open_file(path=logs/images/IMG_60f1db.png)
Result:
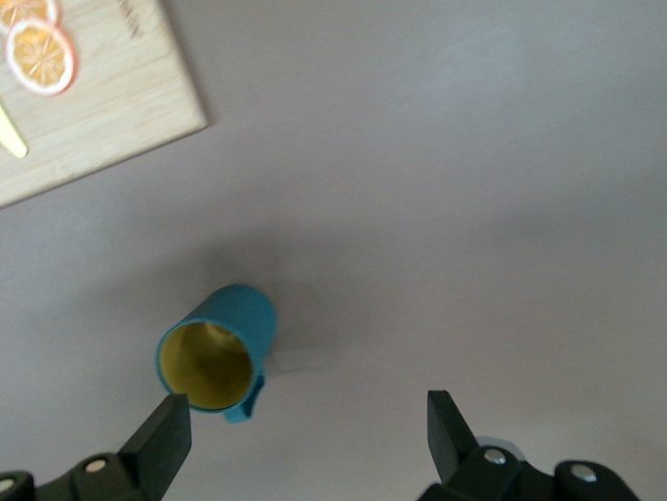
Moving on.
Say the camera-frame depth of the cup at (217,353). Depth: 38.4 centimeters.
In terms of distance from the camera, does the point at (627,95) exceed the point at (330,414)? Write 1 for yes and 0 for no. 0
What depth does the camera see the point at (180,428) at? Looks like 14.0 centimeters.
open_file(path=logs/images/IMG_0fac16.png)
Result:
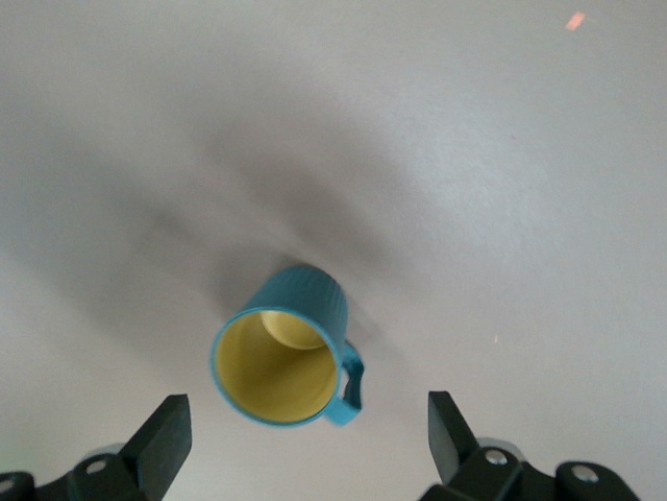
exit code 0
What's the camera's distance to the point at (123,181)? I'd say 32.1 centimeters.
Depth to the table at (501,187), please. 28.8 centimeters.
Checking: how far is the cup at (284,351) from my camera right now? Around 32.8 centimeters.
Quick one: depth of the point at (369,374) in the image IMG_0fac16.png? The camera is 33.7 centimeters from the point at (369,374) in the image IMG_0fac16.png.
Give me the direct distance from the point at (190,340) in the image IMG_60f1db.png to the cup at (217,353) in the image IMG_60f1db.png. Just about 3.2 centimeters.
